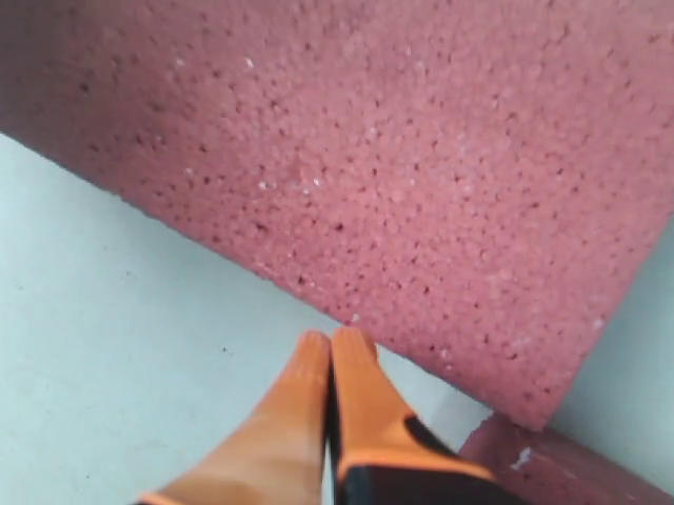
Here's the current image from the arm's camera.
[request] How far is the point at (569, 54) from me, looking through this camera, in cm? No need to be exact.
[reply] Around 14 cm
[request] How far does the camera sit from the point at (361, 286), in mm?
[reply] Around 150 mm
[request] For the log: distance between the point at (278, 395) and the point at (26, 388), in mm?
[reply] Around 199 mm
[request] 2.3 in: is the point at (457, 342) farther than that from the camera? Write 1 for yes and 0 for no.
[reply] 1
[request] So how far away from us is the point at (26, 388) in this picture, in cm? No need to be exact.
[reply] Around 23 cm
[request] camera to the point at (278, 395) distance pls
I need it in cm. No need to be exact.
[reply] Around 9 cm
